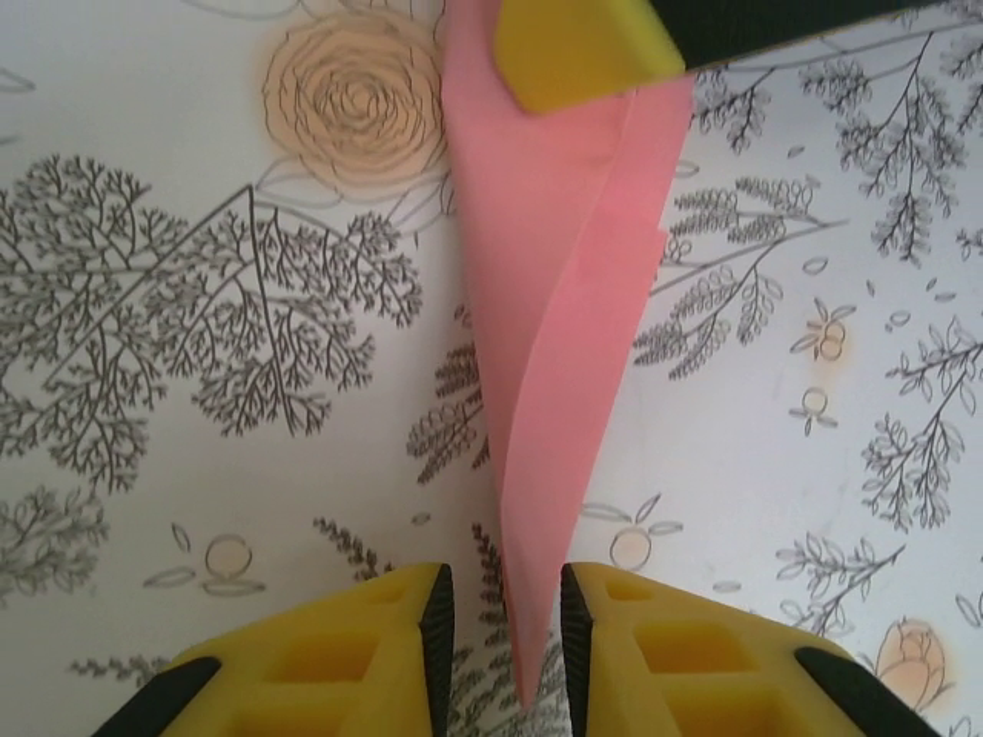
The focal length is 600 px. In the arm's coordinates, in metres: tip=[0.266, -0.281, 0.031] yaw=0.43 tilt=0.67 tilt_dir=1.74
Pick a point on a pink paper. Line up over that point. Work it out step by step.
Pink paper: at (561, 191)
Where the gripper would land: (489, 573)
Gap right in the picture: about 0.015 m
Gap up in the picture: about 0.074 m
Picture right, in the arm's axes = (cos(yaw), sin(yaw)) = (cos(0.43), sin(0.43)) = (0.909, 0.417)
Picture up, in the arm's axes = (-sin(yaw), cos(yaw)) = (-0.417, 0.909)
Move = gap right * picture right + gap up * picture up = 0.015 * (0.909, 0.417) + 0.074 * (-0.417, 0.909) = (-0.017, 0.074) m
New position = tip + move = (0.266, -0.281) + (-0.017, 0.074) = (0.249, -0.207) m
Length of the move = sqrt((-0.017)^2 + 0.074^2) = 0.076 m
Lined up to begin with (within 0.02 m)? 0.076 >= 0.02, so no
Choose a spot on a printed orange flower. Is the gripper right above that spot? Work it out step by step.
Printed orange flower: at (354, 77)
Where the gripper would land: (489, 573)
Gap right in the picture: about -0.027 m
Gap up in the picture: about 0.097 m
Picture right, in the arm's axes = (cos(yaw), sin(yaw)) = (cos(0.43), sin(0.43)) = (0.909, 0.417)
Picture up, in the arm's axes = (-sin(yaw), cos(yaw)) = (-0.417, 0.909)
Move = gap right * picture right + gap up * picture up = -0.027 * (0.909, 0.417) + 0.097 * (-0.417, 0.909) = (-0.065, 0.077) m
New position = tip + move = (0.266, -0.281) + (-0.065, 0.077) = (0.201, -0.204) m
Length of the move = sqrt((-0.065)^2 + 0.077^2) = 0.101 m
Lined up (within 0.02 m)? 0.101 >= 0.02, so no
